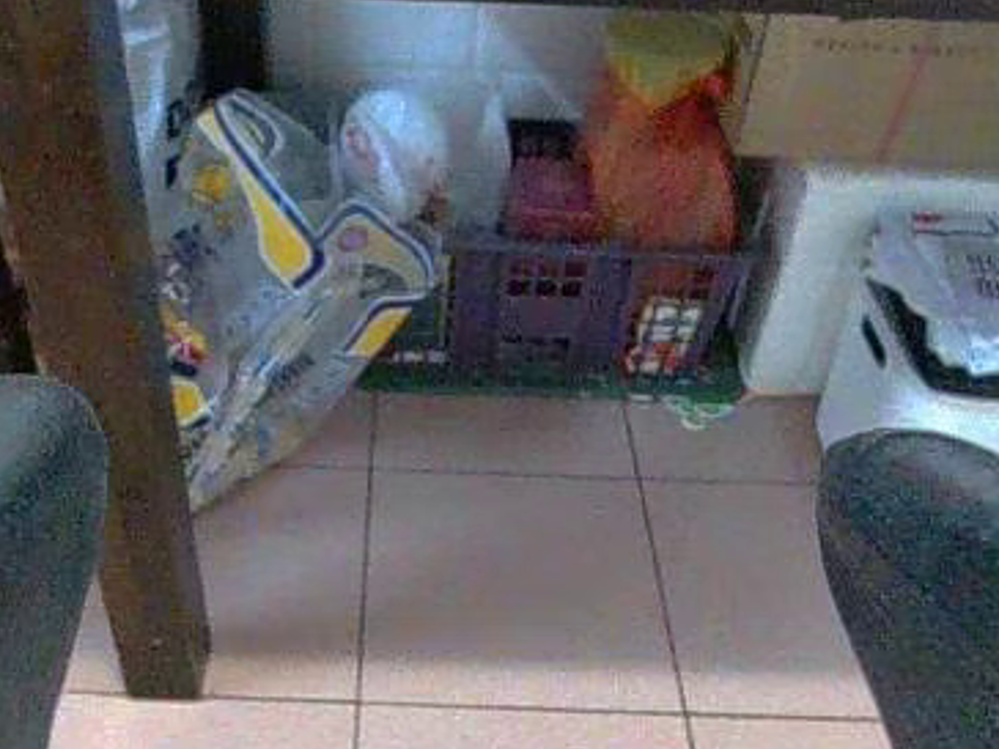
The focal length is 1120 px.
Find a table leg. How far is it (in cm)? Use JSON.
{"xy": [64, 133], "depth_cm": 54.5}
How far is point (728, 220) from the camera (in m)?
1.092
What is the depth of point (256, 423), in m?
0.998
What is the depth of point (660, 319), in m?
1.129
